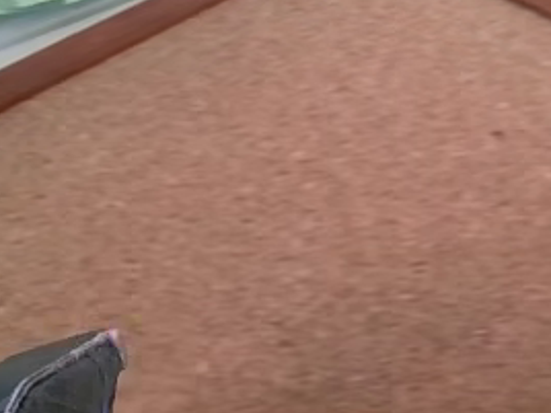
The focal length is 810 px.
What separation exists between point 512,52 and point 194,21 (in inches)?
4.07

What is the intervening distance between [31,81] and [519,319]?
16.1cm

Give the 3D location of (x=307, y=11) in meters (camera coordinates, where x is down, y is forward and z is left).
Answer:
(-0.064, 0.278, -0.011)

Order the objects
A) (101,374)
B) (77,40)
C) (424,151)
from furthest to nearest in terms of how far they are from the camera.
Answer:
(77,40)
(424,151)
(101,374)

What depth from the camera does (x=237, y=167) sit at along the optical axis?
8.71 inches

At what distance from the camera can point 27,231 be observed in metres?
0.21

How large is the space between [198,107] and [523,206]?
0.10 m

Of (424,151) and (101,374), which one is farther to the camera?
(424,151)

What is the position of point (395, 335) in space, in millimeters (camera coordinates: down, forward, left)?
(28, 173, -26)

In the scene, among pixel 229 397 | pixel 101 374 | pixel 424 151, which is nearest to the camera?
pixel 101 374

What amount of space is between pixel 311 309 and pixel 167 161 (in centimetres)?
6.8

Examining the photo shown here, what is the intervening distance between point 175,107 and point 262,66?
3.1cm

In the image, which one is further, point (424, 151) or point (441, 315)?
point (424, 151)

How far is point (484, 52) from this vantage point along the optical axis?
0.833 feet

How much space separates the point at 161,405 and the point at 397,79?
129mm

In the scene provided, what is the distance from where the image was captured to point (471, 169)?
0.21 metres

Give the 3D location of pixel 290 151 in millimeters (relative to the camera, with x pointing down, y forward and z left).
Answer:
(-15, 225, -4)

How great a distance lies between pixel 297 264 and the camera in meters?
0.19

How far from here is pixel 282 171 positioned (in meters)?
0.22

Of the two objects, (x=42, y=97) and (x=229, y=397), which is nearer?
(x=229, y=397)

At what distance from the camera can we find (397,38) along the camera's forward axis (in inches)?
10.37

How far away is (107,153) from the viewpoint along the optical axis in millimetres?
232

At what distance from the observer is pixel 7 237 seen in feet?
0.69
